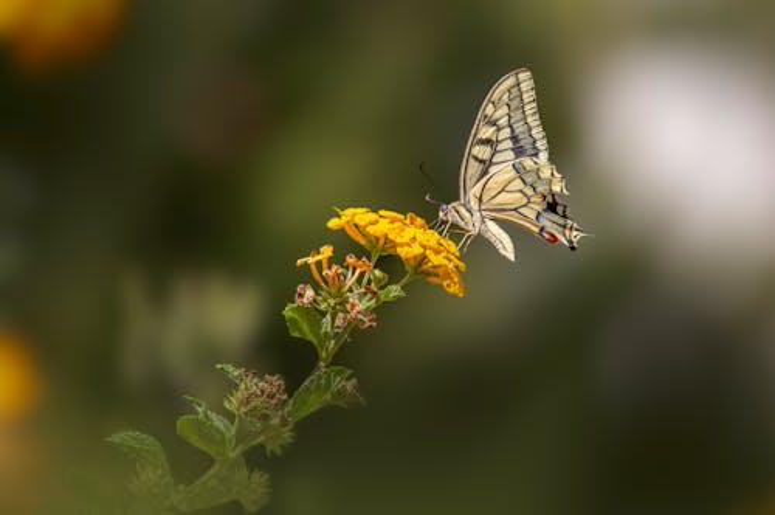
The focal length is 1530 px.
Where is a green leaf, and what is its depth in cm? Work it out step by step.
Location: (324, 391)
Opposite edges: (289, 408), (354, 379)
Size in the image = √((354 - 289)² + (408 - 379)²) = 71 px
True size ≈ 1.9 cm
Distance = focal length × true size / size in the image = 1530 × 1.9 / 71 = 40.9 cm
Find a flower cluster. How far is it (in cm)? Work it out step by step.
Location: (405, 244)
Opposite edges: (340, 211), (464, 270)
Size in the image = √((464 - 340)² + (270 - 211)²) = 137 px
True size ≈ 3.9 cm
Distance = focal length × true size / size in the image = 1530 × 3.9 / 137 = 43.6 cm
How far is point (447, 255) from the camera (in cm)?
43.3
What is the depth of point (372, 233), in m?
0.44
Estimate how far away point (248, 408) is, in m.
0.41
